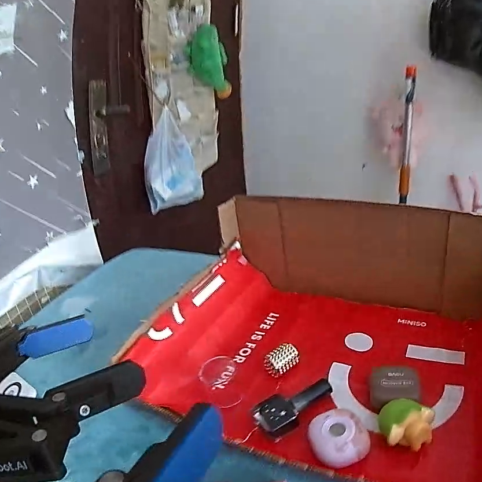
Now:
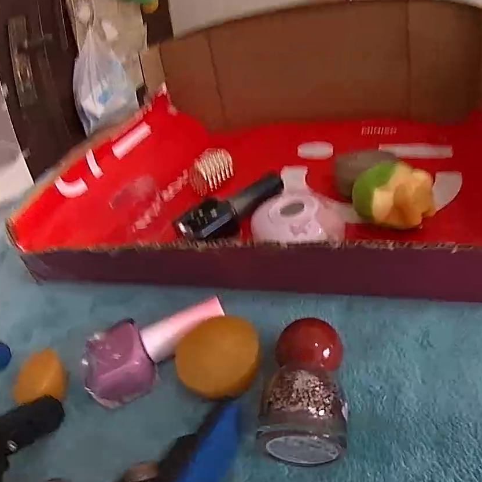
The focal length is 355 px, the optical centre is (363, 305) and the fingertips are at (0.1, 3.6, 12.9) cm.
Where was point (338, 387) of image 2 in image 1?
out of view
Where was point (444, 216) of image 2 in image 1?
[440, 434]
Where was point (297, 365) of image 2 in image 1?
out of view
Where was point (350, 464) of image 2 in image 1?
out of view
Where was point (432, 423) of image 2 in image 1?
out of view
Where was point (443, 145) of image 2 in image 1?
[458, 351]
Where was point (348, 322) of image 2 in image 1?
out of view
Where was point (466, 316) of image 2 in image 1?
out of view
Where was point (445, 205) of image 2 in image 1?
[444, 421]
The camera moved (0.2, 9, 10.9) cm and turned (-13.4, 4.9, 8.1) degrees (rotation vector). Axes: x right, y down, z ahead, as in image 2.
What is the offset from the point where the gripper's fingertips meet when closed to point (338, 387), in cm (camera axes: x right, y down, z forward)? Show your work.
Same point in image 1: out of view, so can't triangulate
Estimated depth ~ 12.1 cm
Right of the camera = (x - centre x) * depth / focal length = (338 - 363) * 12.1 / 355 = -0.9 cm
Down from the camera = (y - centre y) * depth / focal length = (387 - 305) * 12.1 / 355 = 2.8 cm
From the fingertips = (right, down, depth) - fingertips = (-0.9, 2.8, 12.1) - (0.1, 3.6, 12.9) = (-1.0, -0.8, -0.8) cm
Between the fingers? yes
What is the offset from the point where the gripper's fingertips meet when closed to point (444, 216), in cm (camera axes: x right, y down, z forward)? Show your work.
Same point in image 1: (440, 434)
Lens distortion: too large to triangulate
Estimated depth ~ 21.6 cm
Right of the camera ~ 5.1 cm
Down from the camera ~ -5.6 cm
From the fingertips = (right, down, depth) - fingertips = (5.1, -5.6, 21.6) - (0.1, 3.6, 12.9) = (5.0, -9.2, 8.7) cm
Between the fingers? no
